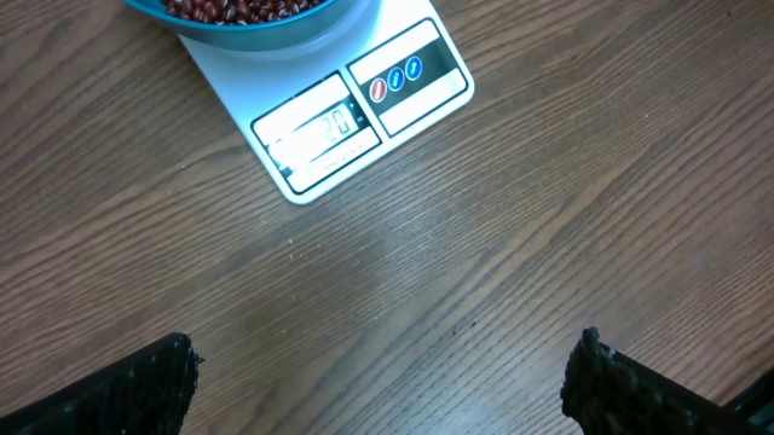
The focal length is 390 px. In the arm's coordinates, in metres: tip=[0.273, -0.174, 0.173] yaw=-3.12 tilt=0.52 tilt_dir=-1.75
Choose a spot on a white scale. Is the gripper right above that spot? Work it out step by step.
White scale: pixel (329, 98)
Spot straight below the gripper: (357, 279)
Gap right in the image ≈ -0.021 m
Gap up in the image ≈ 0.119 m
Image right, in the arm's axes = (cos(yaw), sin(yaw)) = (cos(-3.12), sin(-3.12)) = (-1.000, -0.022)
Image up, in the arm's axes = (-sin(yaw), cos(yaw)) = (0.022, -1.000)
Move = gap right × image right + gap up × image up = -0.021 × (-1.000, -0.022) + 0.119 × (0.022, -1.000) = (0.024, -0.119) m
Target = tip + move = (0.273, -0.174) + (0.024, -0.119) = (0.297, -0.293) m
Length of the move = √(0.024² + (-0.119)²) = 0.121 m
Lined up (within 0.02 m)? 0.121 ≥ 0.02, so no
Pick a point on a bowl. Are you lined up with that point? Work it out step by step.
Bowl: pixel (275, 35)
Spot straight below the gripper: (357, 279)
Gap right in the image ≈ -0.048 m
Gap up in the image ≈ 0.134 m
Image right, in the arm's axes = (cos(yaw), sin(yaw)) = (cos(-3.12), sin(-3.12)) = (-1.000, -0.022)
Image up, in the arm's axes = (-sin(yaw), cos(yaw)) = (0.022, -1.000)
Move = gap right × image right + gap up × image up = -0.048 × (-1.000, -0.022) + 0.134 × (0.022, -1.000) = (0.051, -0.133) m
Target = tip + move = (0.273, -0.174) + (0.051, -0.133) = (0.324, -0.307) m
Length of the move = √(0.051² + (-0.133)²) = 0.142 m
Lined up (within 0.02 m)? 0.142 ≥ 0.02, so no
